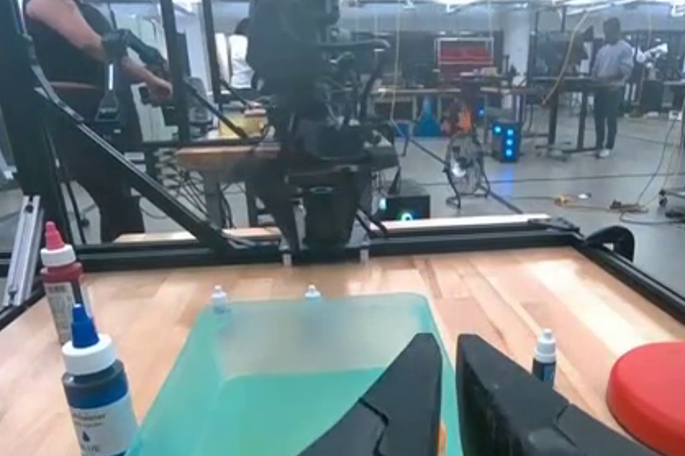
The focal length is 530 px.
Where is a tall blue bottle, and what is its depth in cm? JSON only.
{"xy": [94, 379], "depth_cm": 27.7}
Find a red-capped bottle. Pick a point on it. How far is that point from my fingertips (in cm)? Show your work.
Where the fingertips would meet: at (446, 375), depth ≈ 10.9 cm
Red-capped bottle: at (61, 268), depth ≈ 36.4 cm
Ahead = object depth - fingertip depth = 36.4 - 10.9 = 25.5 cm
Right of the fingertips ≈ -24.1 cm
Down from the fingertips ≈ -3.0 cm
Distance = √(ahead² + right² + down²) = √(25.5² + (-24.1)² + (-3.0)²) = 35.2 cm
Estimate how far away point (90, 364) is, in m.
0.276
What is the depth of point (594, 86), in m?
4.342
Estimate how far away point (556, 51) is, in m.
4.266
